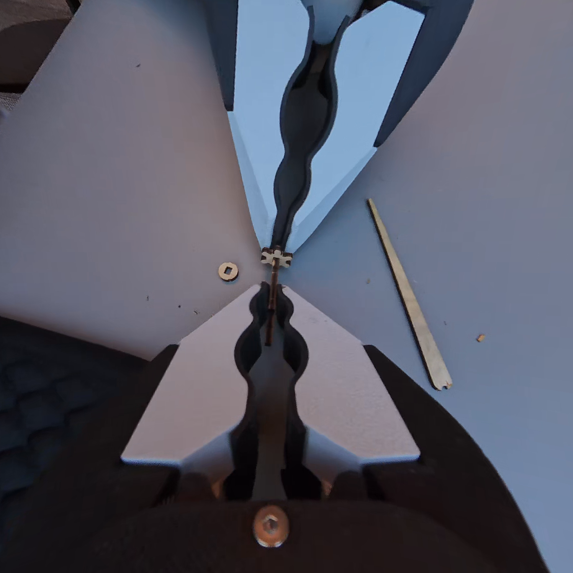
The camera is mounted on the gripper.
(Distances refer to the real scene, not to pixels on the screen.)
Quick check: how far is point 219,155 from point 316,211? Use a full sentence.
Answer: Measured in 3D, the distance from point 219,155 to point 316,211 is 0.084 m.
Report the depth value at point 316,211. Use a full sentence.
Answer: The depth at point 316,211 is 0.141 m.
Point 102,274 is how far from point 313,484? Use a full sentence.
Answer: distance from point 313,484 to point 102,274 is roughly 0.145 m
